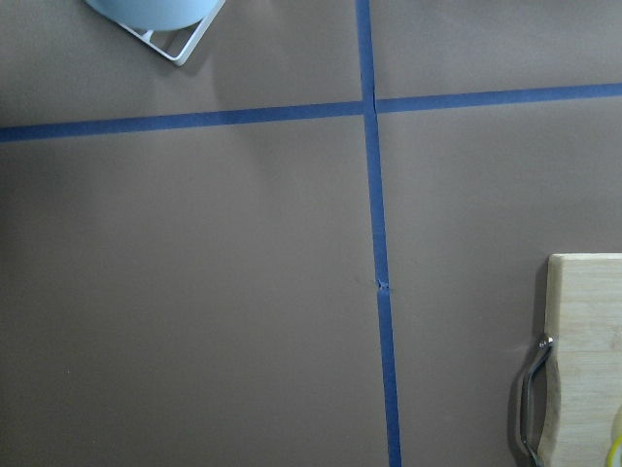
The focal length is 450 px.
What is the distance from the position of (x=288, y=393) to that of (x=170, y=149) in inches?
7.94

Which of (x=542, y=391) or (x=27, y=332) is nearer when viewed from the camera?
(x=27, y=332)

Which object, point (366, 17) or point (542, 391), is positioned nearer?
point (366, 17)

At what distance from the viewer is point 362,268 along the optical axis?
1.119 ft

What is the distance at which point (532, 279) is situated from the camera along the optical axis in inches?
13.82

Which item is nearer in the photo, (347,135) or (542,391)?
(347,135)

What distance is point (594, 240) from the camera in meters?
0.352

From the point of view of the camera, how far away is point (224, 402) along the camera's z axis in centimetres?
34.3

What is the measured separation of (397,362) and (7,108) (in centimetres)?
33.7

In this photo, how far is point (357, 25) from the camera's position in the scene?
1.066 ft

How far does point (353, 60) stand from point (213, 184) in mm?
135

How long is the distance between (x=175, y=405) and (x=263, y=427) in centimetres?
6.9

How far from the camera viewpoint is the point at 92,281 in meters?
0.328

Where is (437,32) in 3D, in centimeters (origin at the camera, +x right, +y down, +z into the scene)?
(9.2, -14.8, 32.9)

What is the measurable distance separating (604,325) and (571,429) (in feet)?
0.278

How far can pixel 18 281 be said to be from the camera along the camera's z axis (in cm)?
32.5

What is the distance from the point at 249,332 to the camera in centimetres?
34.0

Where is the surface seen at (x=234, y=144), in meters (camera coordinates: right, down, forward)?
(-0.055, -0.066, 0.327)

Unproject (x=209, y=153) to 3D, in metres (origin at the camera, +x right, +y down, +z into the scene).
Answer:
(-0.073, -0.060, 0.326)

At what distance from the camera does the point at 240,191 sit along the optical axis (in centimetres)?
33.0

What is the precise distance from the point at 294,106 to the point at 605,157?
0.241 m
